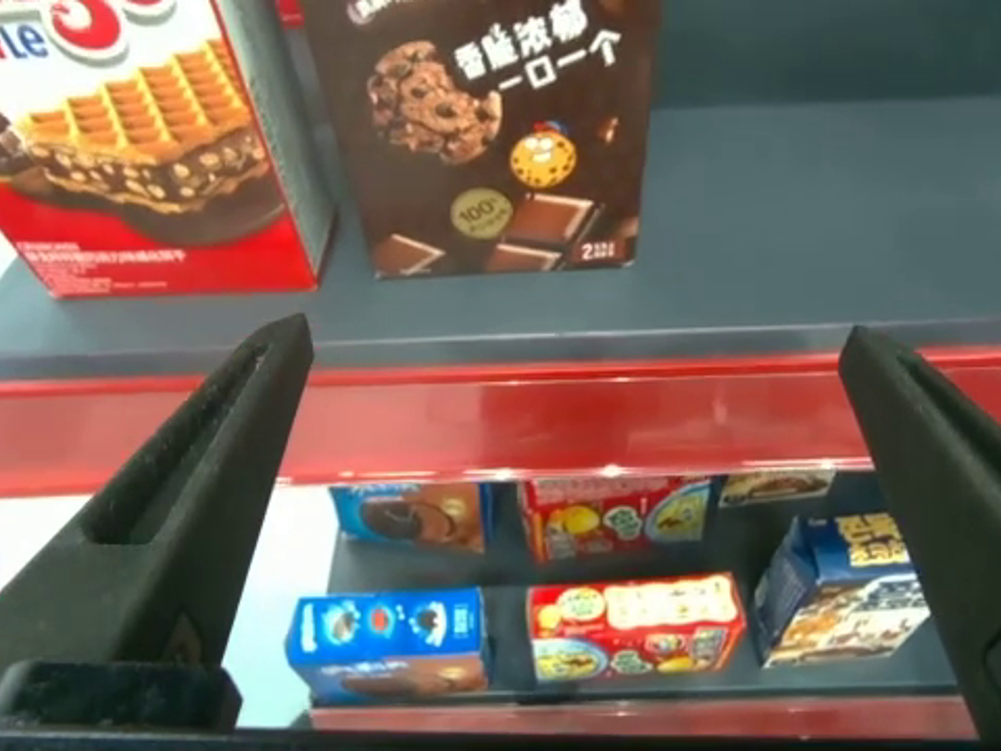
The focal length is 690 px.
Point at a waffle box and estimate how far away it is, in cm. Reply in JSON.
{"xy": [491, 90], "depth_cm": 17.5}
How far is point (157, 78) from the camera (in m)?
0.164
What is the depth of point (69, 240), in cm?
19.3
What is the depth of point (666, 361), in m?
0.201
